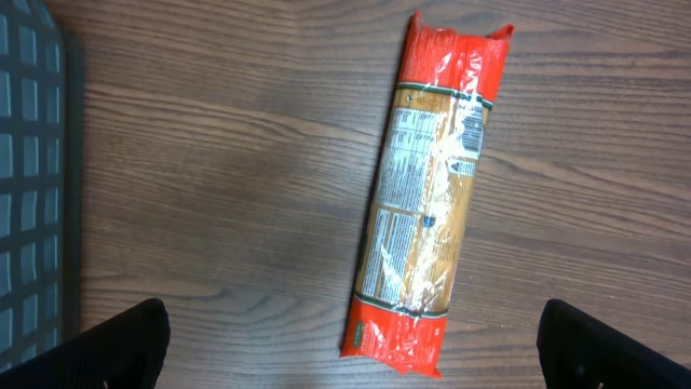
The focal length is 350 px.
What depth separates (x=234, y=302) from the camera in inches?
12.74

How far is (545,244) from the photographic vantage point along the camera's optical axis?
13.05 inches

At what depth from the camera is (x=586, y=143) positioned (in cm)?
32.3

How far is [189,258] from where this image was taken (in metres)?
0.318

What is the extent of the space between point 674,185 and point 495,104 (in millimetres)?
194

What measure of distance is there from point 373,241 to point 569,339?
21.8 centimetres

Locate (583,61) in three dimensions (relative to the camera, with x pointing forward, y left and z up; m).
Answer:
(0.316, -0.216, 0.122)

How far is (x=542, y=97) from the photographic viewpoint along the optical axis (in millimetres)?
317

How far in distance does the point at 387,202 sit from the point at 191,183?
0.173 meters

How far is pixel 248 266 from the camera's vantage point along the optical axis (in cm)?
32.1

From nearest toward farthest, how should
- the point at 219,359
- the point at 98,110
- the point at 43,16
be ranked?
the point at 43,16
the point at 98,110
the point at 219,359

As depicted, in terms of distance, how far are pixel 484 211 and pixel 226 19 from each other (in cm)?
28.5

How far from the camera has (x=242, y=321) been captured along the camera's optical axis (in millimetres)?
326

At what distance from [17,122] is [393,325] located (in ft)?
0.969

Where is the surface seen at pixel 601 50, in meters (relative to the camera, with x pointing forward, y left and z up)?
(0.315, -0.232, 0.132)

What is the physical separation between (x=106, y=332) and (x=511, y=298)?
34.3 cm

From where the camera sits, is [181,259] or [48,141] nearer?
[48,141]

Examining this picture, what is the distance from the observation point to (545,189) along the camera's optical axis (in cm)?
32.6

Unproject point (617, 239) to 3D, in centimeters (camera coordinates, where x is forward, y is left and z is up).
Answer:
(33.4, -26.1, -4.2)

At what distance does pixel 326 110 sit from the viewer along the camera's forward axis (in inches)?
12.18

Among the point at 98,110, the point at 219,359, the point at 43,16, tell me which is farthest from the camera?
the point at 219,359

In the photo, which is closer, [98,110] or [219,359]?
[98,110]

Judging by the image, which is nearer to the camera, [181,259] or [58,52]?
[58,52]
